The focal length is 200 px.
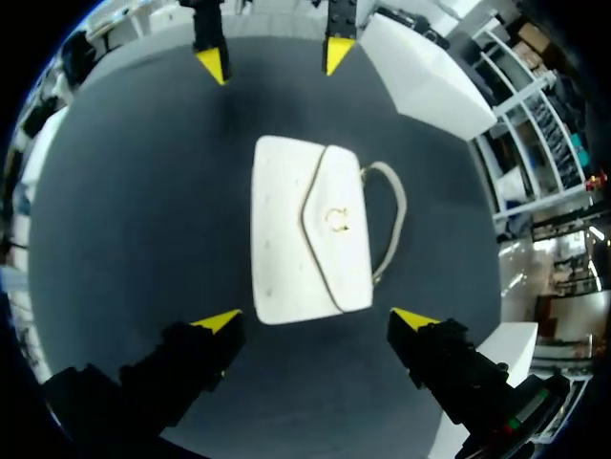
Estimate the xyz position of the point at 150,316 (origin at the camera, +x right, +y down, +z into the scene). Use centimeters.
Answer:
(-21.4, 10.2, 18.3)

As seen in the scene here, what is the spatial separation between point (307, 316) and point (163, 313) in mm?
185

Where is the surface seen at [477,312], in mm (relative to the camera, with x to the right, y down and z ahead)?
(390, 177, 349)

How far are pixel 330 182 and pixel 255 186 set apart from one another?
8.2 cm

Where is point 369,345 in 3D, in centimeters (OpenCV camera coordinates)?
(7.9, 15.7, 26.0)

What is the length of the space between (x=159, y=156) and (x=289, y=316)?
0.287 meters

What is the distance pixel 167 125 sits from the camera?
22.7cm

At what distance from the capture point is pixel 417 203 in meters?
0.332

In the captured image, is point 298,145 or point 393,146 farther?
point 393,146

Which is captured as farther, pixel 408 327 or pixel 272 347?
pixel 272 347

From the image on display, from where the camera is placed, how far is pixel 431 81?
0.272 meters

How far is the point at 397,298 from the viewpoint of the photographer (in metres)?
0.286

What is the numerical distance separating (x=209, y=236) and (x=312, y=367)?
0.216 metres

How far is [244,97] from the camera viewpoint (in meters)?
0.273

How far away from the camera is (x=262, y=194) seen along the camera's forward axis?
0.635 feet

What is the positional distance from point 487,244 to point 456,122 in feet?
1.110

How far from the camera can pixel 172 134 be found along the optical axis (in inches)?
8.98

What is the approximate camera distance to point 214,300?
0.216 meters

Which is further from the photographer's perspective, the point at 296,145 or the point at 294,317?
the point at 296,145

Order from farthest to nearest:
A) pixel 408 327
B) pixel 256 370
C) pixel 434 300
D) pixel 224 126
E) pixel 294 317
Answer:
pixel 434 300 > pixel 224 126 > pixel 256 370 > pixel 294 317 > pixel 408 327

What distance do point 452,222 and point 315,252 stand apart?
0.330 metres

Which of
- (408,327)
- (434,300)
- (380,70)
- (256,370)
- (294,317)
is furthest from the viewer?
(380,70)

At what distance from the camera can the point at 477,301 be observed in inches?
13.88
